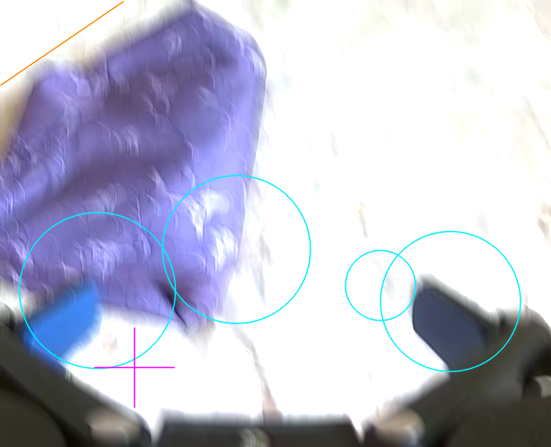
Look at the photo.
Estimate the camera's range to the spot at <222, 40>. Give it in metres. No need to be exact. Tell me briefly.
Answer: Maybe 0.41 m.
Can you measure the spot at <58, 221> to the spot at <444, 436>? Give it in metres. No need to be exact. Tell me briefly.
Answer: About 0.29 m.
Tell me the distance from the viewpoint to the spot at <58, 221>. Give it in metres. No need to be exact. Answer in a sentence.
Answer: The depth is 0.30 m.
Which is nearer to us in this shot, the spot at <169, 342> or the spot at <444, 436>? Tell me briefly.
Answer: Looks like the spot at <444, 436>.
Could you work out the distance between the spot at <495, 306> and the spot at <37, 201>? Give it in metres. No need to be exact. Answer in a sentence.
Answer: They're about 0.33 m apart.
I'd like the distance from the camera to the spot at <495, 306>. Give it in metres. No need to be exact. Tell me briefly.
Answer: Depth: 0.30 m.
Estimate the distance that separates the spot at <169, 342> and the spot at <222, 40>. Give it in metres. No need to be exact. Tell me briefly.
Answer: 0.26 m
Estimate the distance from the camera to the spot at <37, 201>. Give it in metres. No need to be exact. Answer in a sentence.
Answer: It's 0.32 m away.
